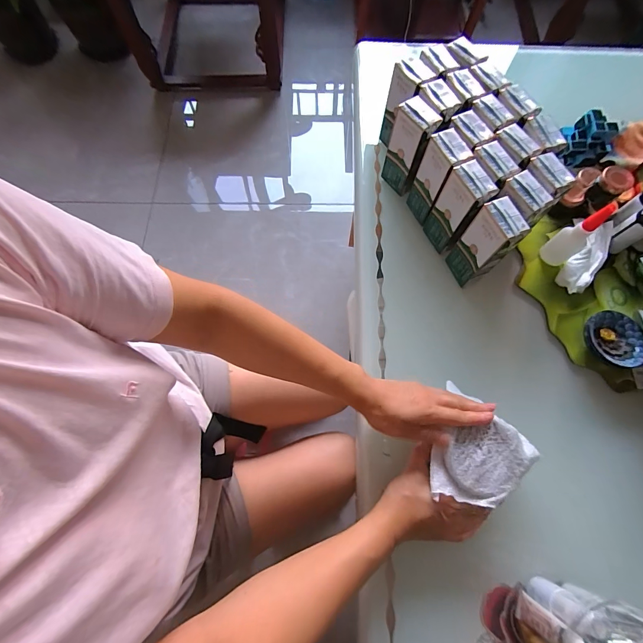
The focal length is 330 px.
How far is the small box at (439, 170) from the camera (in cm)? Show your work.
Edges: (460, 136), (408, 207)
Physical span ≈ 13.3 cm
Apparent span = √((460 - 408)² + (207 - 136)²) = 88 px
Depth = focal length × physical span / apparent span = 330 × 13.3 / 88 = 49.9 cm
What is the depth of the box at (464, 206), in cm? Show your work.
Edges: (484, 170), (426, 236)
Physical span ≈ 12.8 cm
Apparent span = √((484 - 426)² + (236 - 170)²) = 88 px
Depth = focal length × physical span / apparent span = 330 × 12.8 / 88 = 48.0 cm
